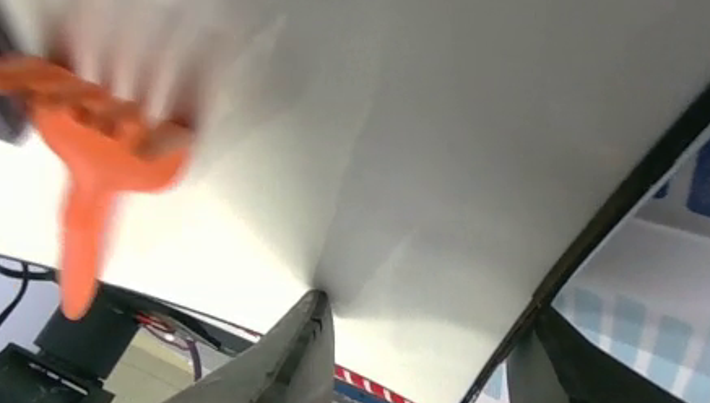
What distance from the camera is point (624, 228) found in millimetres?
96

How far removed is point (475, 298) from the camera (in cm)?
13.1

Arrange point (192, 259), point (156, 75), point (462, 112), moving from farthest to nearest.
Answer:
point (192, 259)
point (156, 75)
point (462, 112)

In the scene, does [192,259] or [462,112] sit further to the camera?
[192,259]

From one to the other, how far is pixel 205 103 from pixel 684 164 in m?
0.070

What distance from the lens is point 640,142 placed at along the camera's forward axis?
0.080 m

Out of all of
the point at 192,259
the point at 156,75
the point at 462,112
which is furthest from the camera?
the point at 192,259

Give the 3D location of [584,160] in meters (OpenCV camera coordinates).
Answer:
(0.029, -0.005, 0.087)

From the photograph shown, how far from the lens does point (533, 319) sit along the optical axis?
121mm

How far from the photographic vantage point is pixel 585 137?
0.273 feet

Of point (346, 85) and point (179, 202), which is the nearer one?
point (346, 85)

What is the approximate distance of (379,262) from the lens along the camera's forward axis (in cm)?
13.3

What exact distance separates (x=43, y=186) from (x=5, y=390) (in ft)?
1.417

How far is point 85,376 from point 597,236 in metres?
0.525

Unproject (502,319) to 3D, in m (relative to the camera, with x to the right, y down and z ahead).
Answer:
(0.025, 0.020, 0.117)

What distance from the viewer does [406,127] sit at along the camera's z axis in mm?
96

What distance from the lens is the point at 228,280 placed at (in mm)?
171

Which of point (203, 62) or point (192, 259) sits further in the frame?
point (192, 259)

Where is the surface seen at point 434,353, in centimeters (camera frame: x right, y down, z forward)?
(1.8, 3.4, 16.0)

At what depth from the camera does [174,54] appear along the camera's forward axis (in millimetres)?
104

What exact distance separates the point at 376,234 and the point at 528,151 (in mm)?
41

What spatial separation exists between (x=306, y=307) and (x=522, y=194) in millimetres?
49
